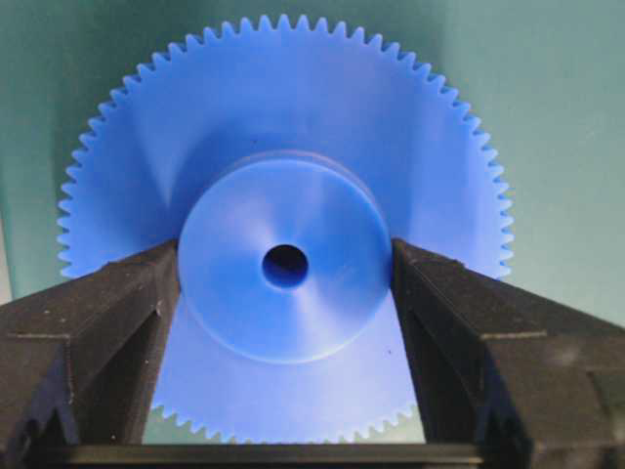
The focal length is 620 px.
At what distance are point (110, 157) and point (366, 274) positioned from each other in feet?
0.239

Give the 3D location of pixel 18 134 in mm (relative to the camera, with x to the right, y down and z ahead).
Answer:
(-79, -27, 173)

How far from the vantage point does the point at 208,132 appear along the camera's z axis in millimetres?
160

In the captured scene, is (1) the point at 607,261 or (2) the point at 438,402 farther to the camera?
(1) the point at 607,261

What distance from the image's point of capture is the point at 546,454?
0.078 m

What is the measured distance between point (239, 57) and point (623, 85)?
4.22 inches

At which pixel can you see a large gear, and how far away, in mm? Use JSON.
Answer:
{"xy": [284, 175], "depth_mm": 149}

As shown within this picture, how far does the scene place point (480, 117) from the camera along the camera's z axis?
0.573 ft

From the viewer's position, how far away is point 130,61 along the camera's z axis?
17.2 cm

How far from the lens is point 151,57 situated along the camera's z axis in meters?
0.172

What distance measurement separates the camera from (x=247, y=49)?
158 mm

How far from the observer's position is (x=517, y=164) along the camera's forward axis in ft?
0.584

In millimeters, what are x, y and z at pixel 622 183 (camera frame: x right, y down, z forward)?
(93, -14, 180)

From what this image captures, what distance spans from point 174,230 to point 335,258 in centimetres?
4.4

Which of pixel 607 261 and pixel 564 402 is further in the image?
pixel 607 261

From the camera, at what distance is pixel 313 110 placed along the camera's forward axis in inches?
6.29

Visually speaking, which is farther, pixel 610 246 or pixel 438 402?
pixel 610 246

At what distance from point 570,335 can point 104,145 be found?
0.120 metres
